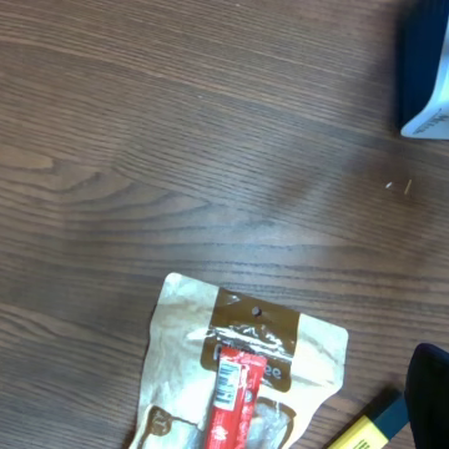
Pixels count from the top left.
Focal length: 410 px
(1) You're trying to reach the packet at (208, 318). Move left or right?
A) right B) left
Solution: A)
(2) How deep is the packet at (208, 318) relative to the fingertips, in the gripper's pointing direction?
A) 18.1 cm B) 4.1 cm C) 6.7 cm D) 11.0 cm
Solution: A)
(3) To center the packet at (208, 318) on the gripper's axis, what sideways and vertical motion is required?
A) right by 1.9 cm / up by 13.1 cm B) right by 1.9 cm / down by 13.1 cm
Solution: B)
